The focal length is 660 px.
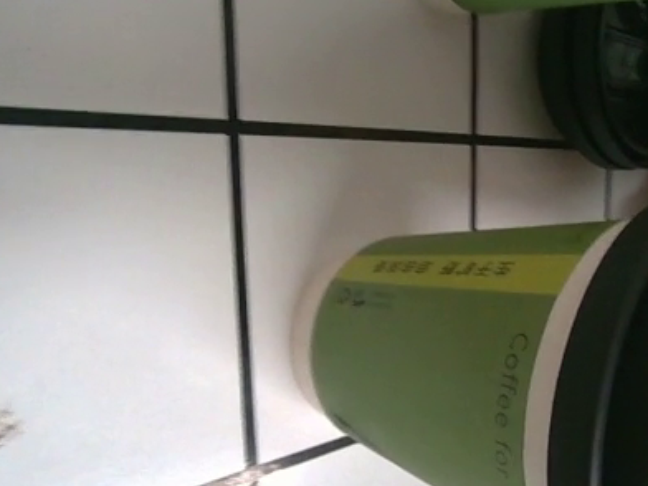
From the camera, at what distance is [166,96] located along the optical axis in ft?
0.565

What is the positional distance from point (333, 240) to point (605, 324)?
109 mm

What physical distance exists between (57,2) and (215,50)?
0.039 metres

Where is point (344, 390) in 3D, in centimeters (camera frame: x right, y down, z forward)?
(0.6, 4.0, 17.6)

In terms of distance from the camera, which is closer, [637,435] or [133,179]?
[637,435]

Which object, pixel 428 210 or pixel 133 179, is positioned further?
pixel 428 210

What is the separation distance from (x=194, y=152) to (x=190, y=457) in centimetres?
8.2

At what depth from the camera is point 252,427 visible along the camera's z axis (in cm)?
19.1

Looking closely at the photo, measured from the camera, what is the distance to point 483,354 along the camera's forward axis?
131 mm

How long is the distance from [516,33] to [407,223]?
93 millimetres

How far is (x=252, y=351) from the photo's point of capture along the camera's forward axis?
19.0cm

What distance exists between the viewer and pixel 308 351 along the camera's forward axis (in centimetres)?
19.4

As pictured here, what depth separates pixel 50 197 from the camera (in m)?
0.157

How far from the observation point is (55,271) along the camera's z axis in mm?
158

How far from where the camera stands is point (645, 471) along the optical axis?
103mm

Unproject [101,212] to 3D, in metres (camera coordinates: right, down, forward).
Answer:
(-0.052, -0.007, 0.164)

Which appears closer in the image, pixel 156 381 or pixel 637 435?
pixel 637 435

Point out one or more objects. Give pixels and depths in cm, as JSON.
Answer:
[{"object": "dark green cup", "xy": [447, 377], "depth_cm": 13.8}]
